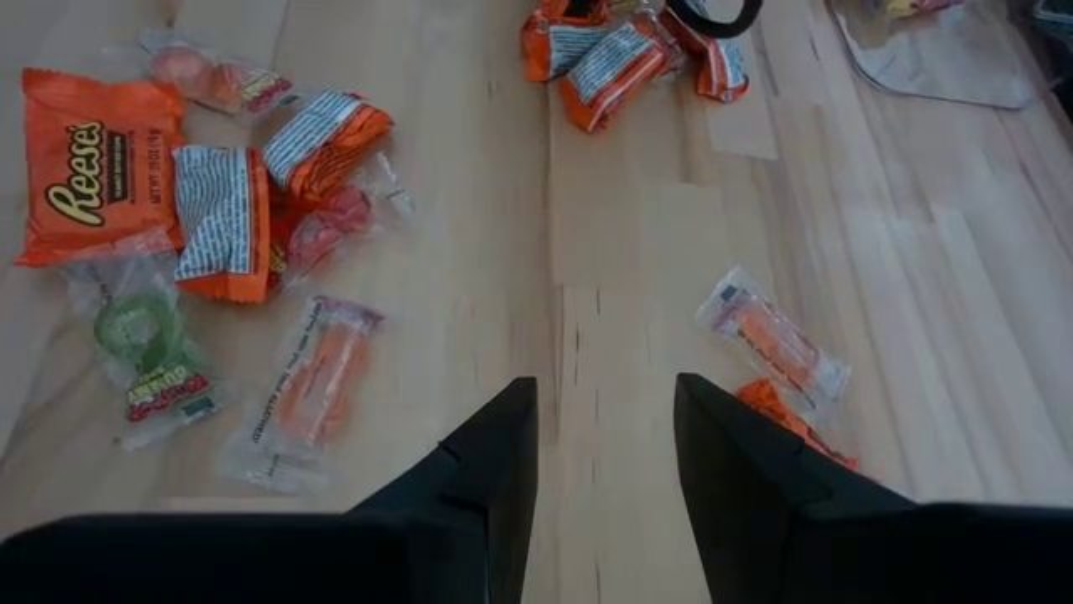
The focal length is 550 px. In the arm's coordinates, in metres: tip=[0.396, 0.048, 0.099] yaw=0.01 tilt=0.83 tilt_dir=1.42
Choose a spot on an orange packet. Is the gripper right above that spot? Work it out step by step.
Orange packet: at (103, 126)
Spot straight below the gripper: (517, 479)
Gap right in the picture: about -0.173 m
Gap up in the picture: about 0.125 m
Picture right, in the arm's axes = (cos(yaw), sin(yaw)) = (cos(0.01), sin(0.01)) = (1.000, 0.010)
Picture up, in the arm's axes = (-sin(yaw), cos(yaw)) = (-0.010, 1.000)
Move = gap right * picture right + gap up * picture up = -0.173 * (1.000, 0.010) + 0.125 * (-0.010, 1.000) = (-0.174, 0.123) m
Goal = tip + move = (0.396, 0.048) + (-0.174, 0.123) = (0.222, 0.171) m
Distance to move = sqrt((-0.174)^2 + 0.123^2) = 0.213 m
Lined up (within 0.02 m)? 0.213 >= 0.02, so no
